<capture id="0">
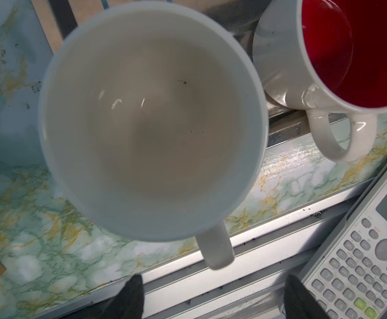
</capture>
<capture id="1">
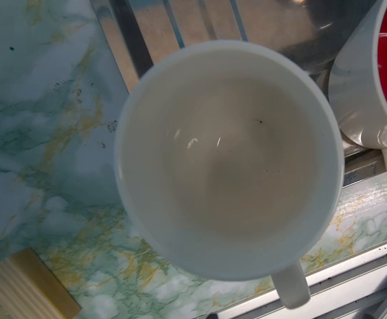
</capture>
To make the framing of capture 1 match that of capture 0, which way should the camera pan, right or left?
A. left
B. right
B
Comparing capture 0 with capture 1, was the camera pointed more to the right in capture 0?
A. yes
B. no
A
